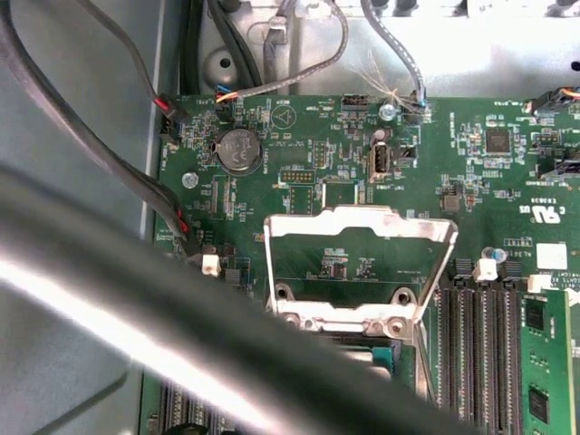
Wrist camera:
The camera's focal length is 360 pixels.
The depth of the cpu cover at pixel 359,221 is 0.112 m.
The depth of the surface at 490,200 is 0.166 m.
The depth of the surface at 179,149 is 0.176 m.
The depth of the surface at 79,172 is 0.121 m.
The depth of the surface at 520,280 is 0.149 m.
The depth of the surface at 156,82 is 0.173 m.
